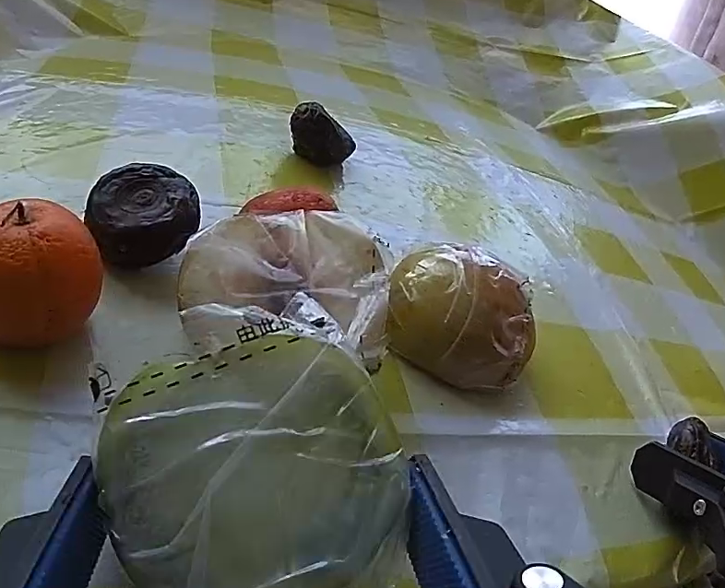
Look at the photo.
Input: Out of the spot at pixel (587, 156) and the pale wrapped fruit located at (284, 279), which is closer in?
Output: pale wrapped fruit located at (284, 279)
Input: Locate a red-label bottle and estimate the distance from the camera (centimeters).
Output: No red-label bottle in view
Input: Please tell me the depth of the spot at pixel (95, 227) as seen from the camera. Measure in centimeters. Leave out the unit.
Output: 17.5
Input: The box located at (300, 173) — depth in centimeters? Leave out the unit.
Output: Can't see any box
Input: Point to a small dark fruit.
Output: (321, 135)
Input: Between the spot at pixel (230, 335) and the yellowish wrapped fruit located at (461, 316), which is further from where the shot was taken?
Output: yellowish wrapped fruit located at (461, 316)
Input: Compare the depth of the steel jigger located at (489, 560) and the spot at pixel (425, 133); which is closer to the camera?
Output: No steel jigger in this image
